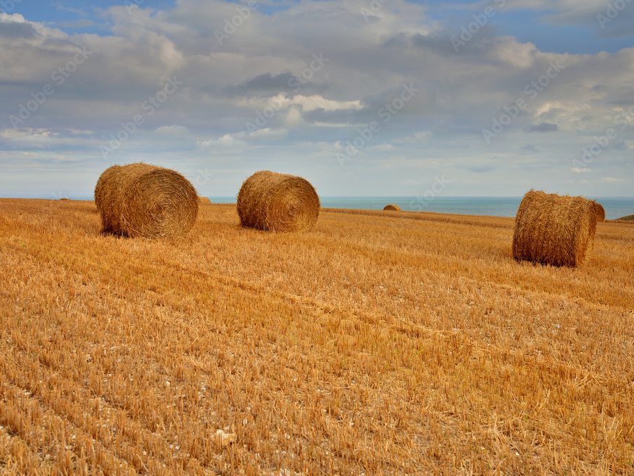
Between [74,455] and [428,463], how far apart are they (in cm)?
269

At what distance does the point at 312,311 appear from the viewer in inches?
269

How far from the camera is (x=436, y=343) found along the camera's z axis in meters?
5.75

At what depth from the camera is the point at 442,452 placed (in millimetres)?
3465

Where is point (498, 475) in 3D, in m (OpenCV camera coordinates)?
(1.37, 1.80, 3.23)

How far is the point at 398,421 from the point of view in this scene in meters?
3.90

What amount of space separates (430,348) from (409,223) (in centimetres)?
1879

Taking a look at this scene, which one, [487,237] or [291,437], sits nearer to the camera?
[291,437]

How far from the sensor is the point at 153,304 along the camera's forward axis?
6850 mm

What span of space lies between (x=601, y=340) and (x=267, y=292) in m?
5.37

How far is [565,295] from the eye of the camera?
845 cm

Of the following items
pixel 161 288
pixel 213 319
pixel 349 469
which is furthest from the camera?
pixel 161 288

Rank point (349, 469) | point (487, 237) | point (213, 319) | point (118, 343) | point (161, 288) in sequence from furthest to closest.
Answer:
point (487, 237) > point (161, 288) > point (213, 319) > point (118, 343) > point (349, 469)

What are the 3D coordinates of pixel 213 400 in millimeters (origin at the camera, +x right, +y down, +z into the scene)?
(-981, 1539, 4109)

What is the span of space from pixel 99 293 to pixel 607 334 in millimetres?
8032

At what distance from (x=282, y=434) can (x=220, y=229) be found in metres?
13.1

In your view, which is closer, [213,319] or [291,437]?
[291,437]

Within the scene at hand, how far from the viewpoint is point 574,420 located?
3981 millimetres

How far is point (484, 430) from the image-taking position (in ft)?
12.3

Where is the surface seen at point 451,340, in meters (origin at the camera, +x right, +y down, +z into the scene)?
(1.87, 1.42, 5.93)

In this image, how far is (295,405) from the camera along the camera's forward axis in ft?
13.3

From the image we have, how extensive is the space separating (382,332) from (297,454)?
2.89m

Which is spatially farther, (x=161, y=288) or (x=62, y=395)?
(x=161, y=288)
